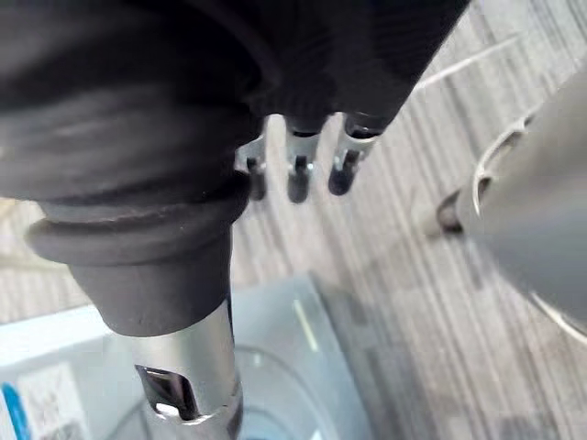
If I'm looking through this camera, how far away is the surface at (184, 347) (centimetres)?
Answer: 7.0 cm
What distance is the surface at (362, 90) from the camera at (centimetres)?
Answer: 8.4 cm
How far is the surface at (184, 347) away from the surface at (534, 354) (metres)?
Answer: 0.644 m
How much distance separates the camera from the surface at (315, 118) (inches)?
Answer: 4.1 in
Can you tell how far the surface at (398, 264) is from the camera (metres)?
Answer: 0.567 m
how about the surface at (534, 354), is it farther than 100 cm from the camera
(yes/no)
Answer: no
